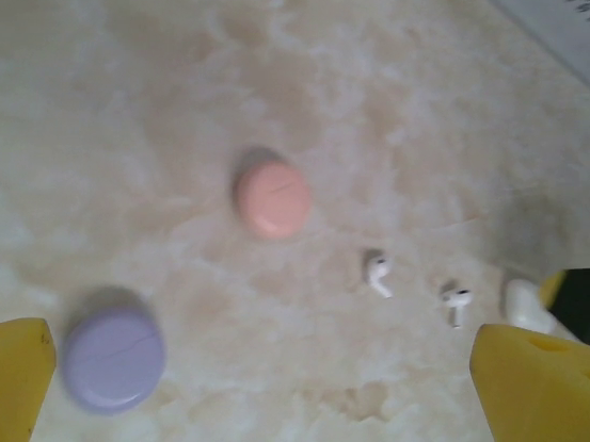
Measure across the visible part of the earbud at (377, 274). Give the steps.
Actual size ≈ 2.8 cm
Opposite edges: (375, 256), (380, 293)
Size in pixels = √((380 - 375)² + (293 - 256)²) = 37 px
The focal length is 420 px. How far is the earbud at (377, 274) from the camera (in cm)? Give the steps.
Distance from the camera = focal length · actual size / size in pixels = 420 · 2.8 / 37 = 31.8 cm
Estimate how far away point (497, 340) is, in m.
0.082
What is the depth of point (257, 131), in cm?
28.3
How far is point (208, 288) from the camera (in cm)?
24.7
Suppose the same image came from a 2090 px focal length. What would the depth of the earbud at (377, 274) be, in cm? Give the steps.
Distance from the camera = focal length · actual size / size in pixels = 2090 · 2.8 / 37 = 158.2 cm
